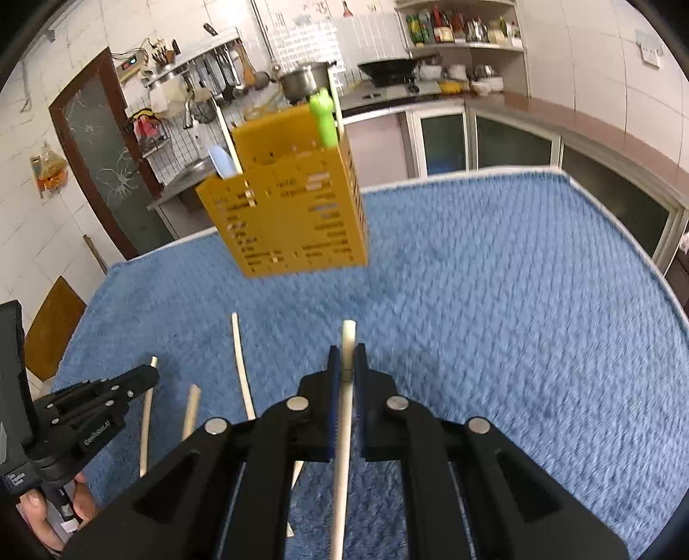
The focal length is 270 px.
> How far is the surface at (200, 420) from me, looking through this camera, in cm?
19 cm.
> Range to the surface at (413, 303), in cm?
23 cm.
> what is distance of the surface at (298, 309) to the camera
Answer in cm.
26 cm.
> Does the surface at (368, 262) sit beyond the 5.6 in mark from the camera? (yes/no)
Yes.
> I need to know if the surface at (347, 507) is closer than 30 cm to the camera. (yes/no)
Yes.
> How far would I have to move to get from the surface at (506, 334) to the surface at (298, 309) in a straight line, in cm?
19 cm.
